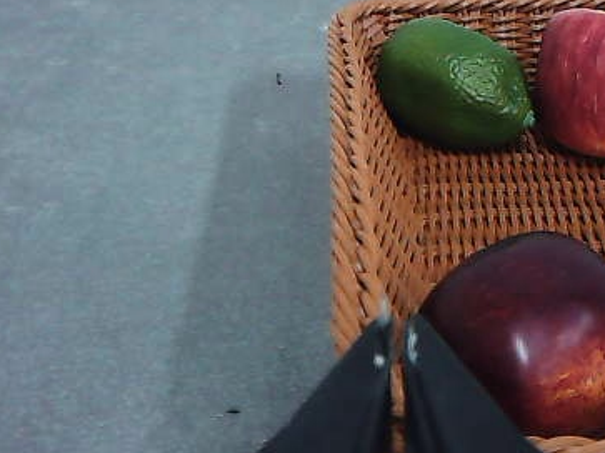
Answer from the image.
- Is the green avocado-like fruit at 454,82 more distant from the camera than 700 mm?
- No.
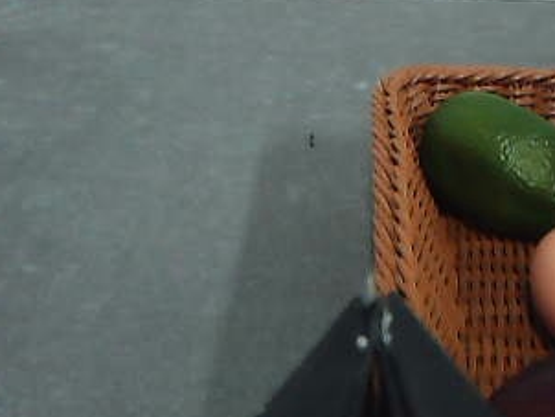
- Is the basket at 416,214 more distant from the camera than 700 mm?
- No.
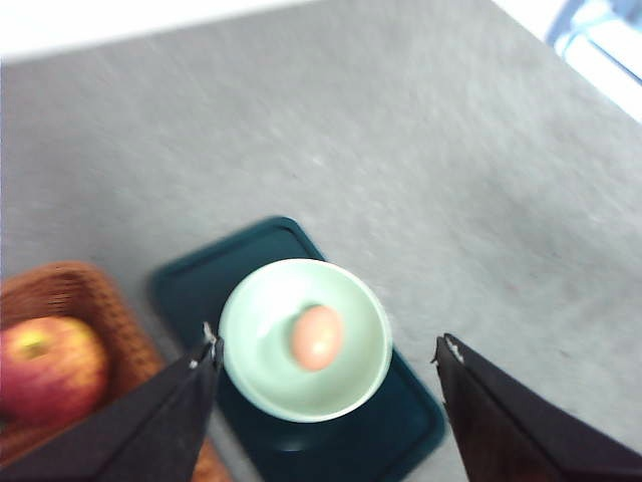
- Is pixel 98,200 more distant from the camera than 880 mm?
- No.
